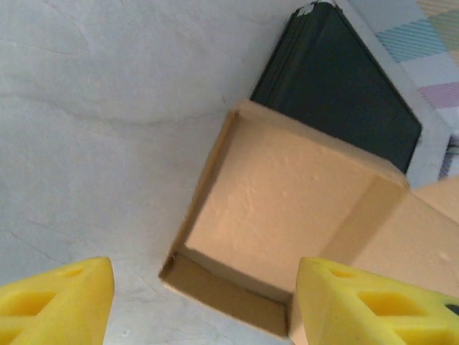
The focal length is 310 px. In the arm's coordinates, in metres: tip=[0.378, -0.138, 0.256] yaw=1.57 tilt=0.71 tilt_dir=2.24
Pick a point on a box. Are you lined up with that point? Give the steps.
Box: pixel (285, 193)
Going straight down, the gripper lands at: (65, 188)
Offset right in the picture ≈ 0.178 m
Offset up in the picture ≈ -0.009 m
Picture right, in the arm's axes = (cos(yaw), sin(yaw)) = (cos(1.57), sin(1.57)) = (0.001, 1.000)
Picture up, in the arm's axes = (-sin(yaw), cos(yaw)) = (-1.000, 0.001)
Move = offset right · picture right + offset up · picture up = 0.178 · (0.001, 1.000) + (-0.009) · (-1.000, 0.001) = (0.009, 0.178) m
New position = tip + move = (0.378, -0.138) + (0.009, 0.178) = (0.387, 0.040) m
Distance to move = √(0.009² + 0.178²) = 0.178 m
Lined up (within 0.02 m)? 0.178 ≥ 0.02, so no
